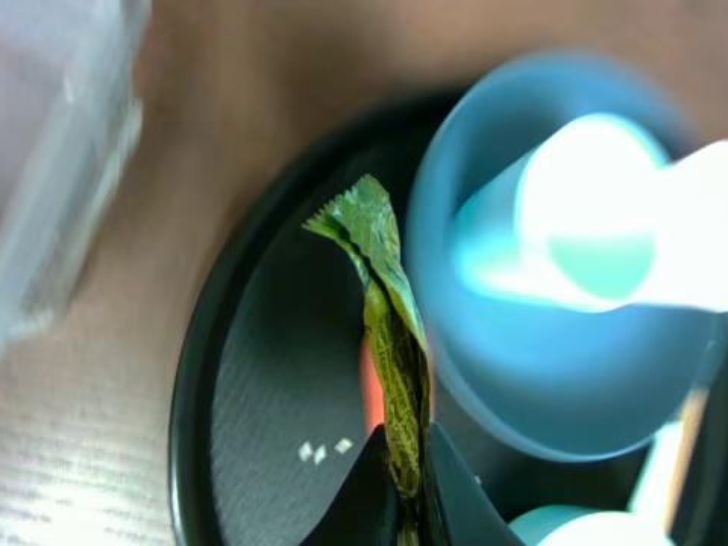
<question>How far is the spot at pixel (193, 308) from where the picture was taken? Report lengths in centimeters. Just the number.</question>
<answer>23.3</answer>
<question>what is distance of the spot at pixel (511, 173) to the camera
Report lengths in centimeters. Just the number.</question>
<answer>21.0</answer>
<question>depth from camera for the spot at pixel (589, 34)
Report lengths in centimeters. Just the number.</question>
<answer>32.4</answer>
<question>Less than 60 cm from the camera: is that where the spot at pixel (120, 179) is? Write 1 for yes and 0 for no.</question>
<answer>1</answer>
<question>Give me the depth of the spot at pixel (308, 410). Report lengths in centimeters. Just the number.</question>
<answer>24.0</answer>
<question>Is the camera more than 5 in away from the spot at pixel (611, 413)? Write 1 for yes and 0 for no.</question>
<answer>1</answer>
